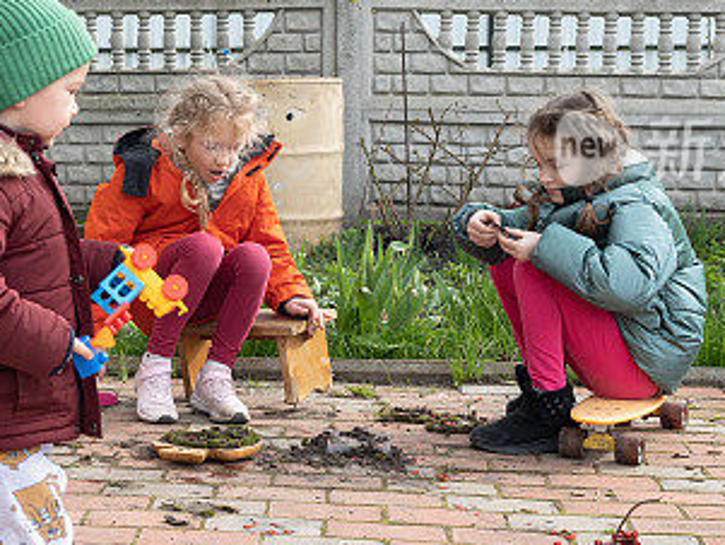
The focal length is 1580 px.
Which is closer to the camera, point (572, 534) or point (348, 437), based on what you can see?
point (572, 534)

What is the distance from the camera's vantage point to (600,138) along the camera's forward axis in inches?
194

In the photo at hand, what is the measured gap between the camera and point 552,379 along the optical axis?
4985 millimetres

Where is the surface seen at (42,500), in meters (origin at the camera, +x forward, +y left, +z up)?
(2.95, 0.60, -0.43)

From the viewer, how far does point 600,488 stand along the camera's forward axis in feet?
15.3

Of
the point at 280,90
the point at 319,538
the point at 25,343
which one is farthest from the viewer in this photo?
the point at 280,90

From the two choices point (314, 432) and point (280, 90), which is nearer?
point (314, 432)

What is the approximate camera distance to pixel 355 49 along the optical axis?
9.13 m

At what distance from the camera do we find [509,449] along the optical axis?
502cm

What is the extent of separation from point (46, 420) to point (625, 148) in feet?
8.52

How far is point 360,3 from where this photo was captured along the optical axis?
9.09 metres

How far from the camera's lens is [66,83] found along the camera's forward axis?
2.93m

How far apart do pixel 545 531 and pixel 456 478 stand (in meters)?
0.53

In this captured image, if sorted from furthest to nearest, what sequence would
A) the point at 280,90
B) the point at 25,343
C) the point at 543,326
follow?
1. the point at 280,90
2. the point at 543,326
3. the point at 25,343

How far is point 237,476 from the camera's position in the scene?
15.2 feet

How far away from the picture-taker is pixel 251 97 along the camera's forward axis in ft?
15.9

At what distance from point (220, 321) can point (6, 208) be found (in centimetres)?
229

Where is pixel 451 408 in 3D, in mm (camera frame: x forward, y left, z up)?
(5630, -299, -467)

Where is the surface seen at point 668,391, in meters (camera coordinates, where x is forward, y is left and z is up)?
(5.13, -0.93, -0.36)

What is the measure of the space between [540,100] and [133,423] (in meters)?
4.69

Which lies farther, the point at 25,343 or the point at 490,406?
the point at 490,406

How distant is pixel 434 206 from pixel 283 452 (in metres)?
4.60

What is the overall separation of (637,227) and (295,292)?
3.79 feet
